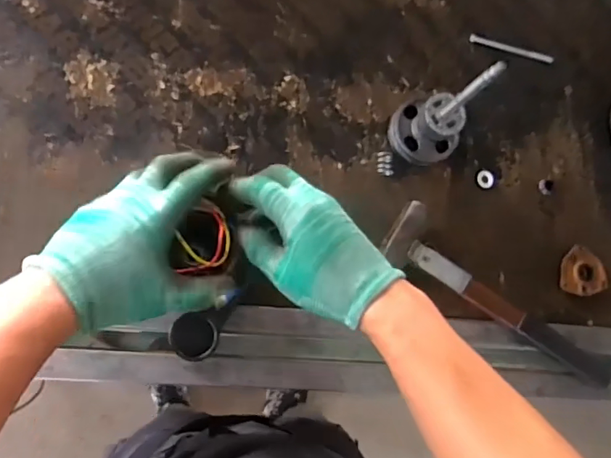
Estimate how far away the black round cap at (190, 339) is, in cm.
54.9
